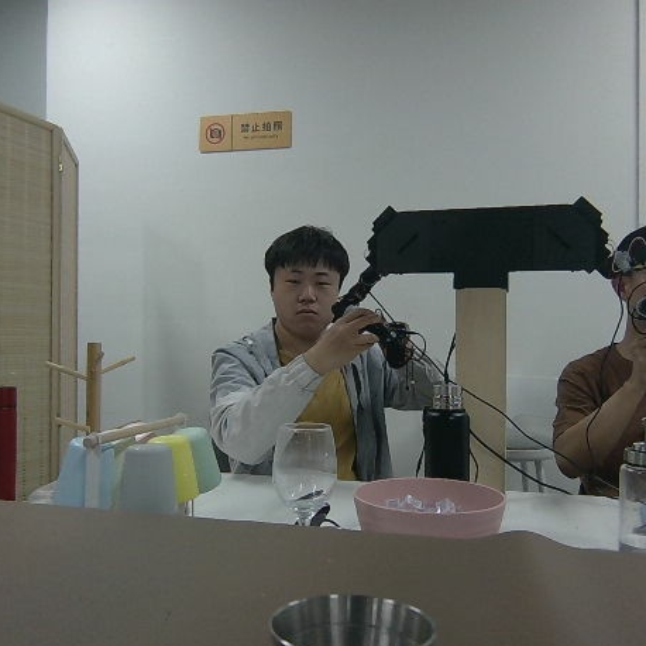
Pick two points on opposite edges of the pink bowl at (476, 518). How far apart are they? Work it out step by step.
True span ≈ 18.1 cm
Edge pixels: (354, 501), (503, 512)
Span in pixels = sqrt((503 - 354)^2 + (512 - 501)^2) = 149 px
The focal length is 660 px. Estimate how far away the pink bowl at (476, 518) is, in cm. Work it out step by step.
Distance = focal length * true span / span in pixels = 660 * 18.1 / 149 = 80.2 cm
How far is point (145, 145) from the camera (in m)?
2.81
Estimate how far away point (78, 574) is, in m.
0.54
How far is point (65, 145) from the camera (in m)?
2.07
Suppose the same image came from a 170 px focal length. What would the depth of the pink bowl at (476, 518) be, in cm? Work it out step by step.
Distance = focal length * true span / span in pixels = 170 * 18.1 / 149 = 20.7 cm
